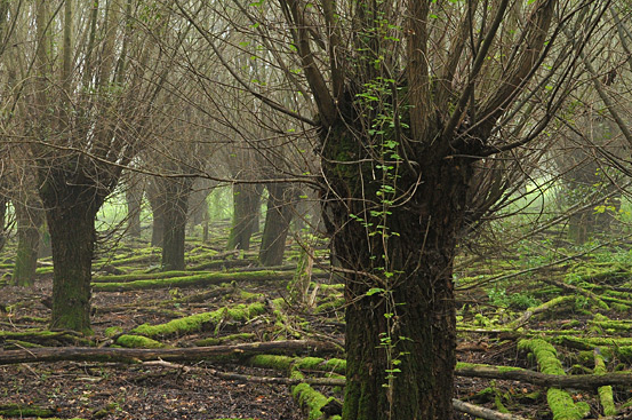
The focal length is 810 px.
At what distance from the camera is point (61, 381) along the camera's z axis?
8376mm

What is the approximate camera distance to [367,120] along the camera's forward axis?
4.56 m

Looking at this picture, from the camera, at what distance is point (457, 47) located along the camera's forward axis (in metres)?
4.27

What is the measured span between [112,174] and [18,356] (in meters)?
2.37

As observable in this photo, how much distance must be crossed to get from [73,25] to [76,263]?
2898 mm

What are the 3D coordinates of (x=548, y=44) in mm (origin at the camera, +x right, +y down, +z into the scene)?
(1124, -804, 3886)

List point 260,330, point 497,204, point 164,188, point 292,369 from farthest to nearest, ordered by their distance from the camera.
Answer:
point 164,188 > point 260,330 > point 292,369 > point 497,204

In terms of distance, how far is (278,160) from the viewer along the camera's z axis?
5.90m

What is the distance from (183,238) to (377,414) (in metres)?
12.2

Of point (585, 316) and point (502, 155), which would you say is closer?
point (502, 155)

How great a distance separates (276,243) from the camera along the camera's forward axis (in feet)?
54.4

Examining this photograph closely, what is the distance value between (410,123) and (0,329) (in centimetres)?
767

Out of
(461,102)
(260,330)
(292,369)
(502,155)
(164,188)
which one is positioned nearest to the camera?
(461,102)

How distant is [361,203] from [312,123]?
0.62m

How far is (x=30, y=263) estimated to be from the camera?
14571 mm

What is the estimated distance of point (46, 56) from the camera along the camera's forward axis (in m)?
8.88

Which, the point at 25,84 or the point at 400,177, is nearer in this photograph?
the point at 400,177

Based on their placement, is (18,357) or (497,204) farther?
(18,357)

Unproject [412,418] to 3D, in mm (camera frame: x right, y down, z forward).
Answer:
(532, 1150, 4566)

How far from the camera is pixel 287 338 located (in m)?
9.42

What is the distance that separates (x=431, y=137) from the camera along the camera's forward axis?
179 inches

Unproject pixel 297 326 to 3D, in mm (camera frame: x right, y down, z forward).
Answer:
(-223, 1397, 9827)

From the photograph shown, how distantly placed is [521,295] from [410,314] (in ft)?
22.6
